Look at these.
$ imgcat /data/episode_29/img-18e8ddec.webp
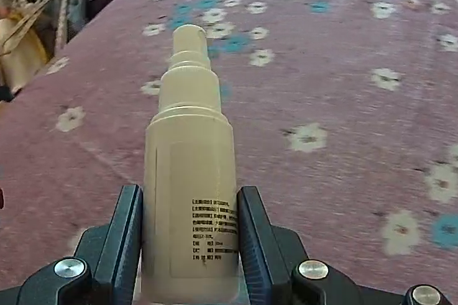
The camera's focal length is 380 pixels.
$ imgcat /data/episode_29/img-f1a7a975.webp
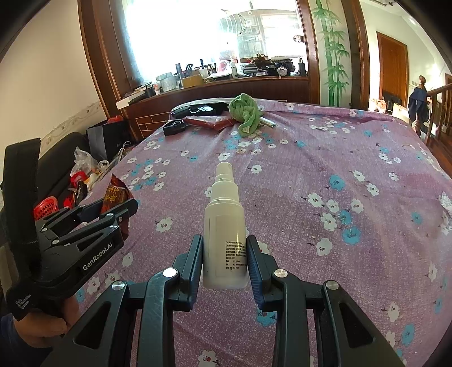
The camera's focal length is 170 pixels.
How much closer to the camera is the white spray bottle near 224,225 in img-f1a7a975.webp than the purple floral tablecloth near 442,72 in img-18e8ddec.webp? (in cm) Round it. 13
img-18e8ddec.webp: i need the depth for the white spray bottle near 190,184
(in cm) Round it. 10
